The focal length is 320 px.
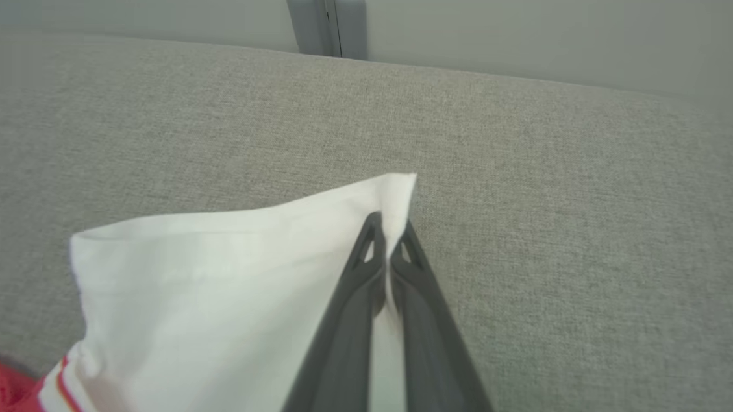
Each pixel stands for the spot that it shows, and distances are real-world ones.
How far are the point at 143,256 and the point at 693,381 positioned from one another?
0.728 ft

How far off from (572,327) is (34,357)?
0.689 ft

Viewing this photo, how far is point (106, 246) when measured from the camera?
12.9 cm

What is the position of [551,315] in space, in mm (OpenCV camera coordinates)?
(75, 44, 128)

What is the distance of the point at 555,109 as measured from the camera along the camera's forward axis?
0.179 metres

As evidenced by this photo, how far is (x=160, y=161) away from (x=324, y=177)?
0.271 feet

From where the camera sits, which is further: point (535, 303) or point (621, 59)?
point (621, 59)

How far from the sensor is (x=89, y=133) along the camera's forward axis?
16.8cm

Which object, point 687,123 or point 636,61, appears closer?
point 687,123

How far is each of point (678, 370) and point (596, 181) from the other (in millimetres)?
85

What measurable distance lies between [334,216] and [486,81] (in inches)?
5.15

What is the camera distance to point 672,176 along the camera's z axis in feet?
0.515

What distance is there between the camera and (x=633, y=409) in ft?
0.377

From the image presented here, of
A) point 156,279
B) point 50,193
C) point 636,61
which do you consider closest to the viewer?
point 156,279

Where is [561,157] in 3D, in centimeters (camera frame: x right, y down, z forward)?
(10.1, -2.5, 16.1)

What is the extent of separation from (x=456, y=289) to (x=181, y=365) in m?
0.106

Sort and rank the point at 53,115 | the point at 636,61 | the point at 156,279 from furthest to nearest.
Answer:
the point at 636,61
the point at 53,115
the point at 156,279

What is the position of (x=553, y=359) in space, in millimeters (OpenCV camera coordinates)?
(72, 59, 122)

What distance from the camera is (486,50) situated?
1.453 ft

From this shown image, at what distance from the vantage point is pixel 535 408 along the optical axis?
115 millimetres

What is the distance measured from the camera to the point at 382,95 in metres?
0.184

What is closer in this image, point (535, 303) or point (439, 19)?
point (535, 303)

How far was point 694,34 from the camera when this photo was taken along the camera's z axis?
36.0 cm
